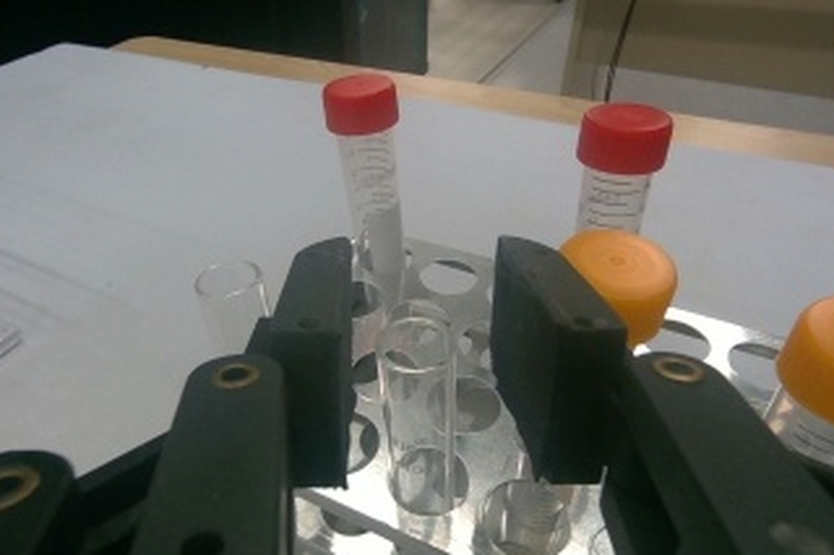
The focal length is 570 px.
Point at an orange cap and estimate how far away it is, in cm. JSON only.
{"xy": [624, 261], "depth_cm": 9.9}
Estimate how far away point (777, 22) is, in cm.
125.0
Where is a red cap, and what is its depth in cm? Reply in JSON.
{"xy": [626, 128], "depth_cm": 13.0}
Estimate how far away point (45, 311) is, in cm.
29.2
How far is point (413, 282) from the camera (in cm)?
18.5
